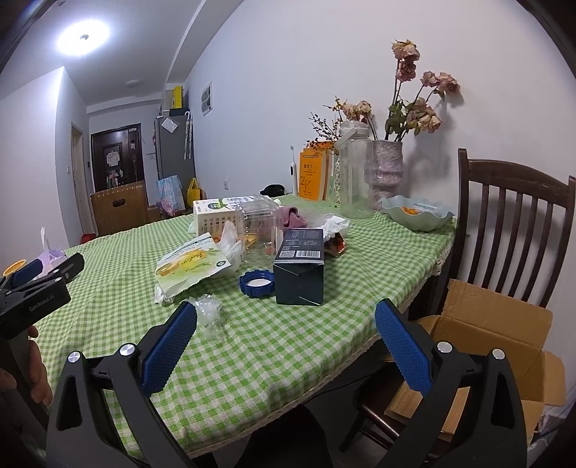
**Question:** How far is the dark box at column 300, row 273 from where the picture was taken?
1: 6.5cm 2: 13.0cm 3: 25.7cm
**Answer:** 3

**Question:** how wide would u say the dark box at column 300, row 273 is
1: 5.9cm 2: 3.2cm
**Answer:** 1

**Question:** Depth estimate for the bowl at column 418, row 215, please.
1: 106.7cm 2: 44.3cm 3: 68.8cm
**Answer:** 2

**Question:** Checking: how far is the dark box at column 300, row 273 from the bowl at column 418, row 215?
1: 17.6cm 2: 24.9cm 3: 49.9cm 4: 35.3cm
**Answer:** 4

